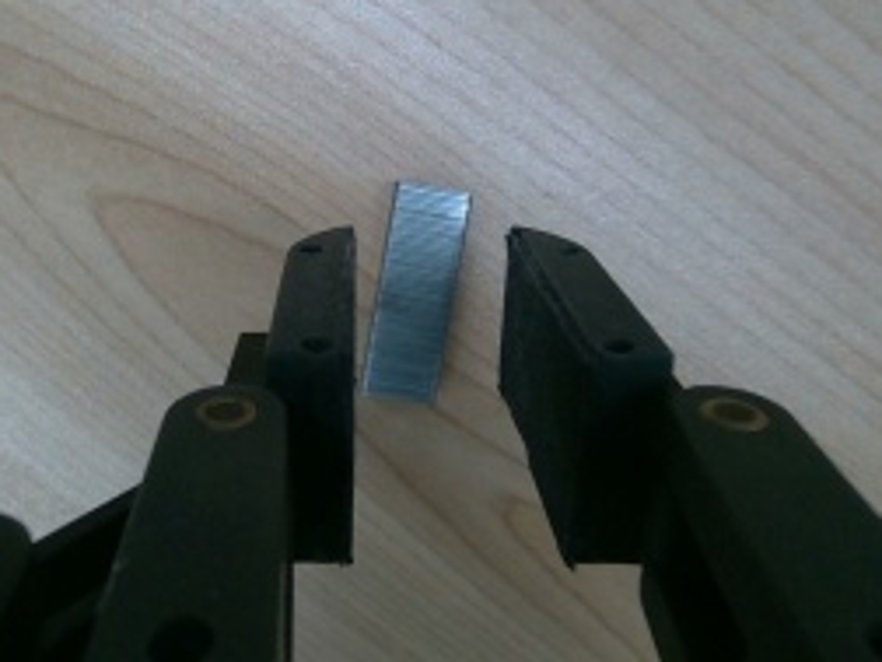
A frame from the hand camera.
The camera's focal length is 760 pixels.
Along its longest axis, the ridged silver metal strip at pixel (432,211) measures 3.5 centimetres.
Side to side, the width of the ridged silver metal strip at pixel (432,211) is about 1.2 centimetres.
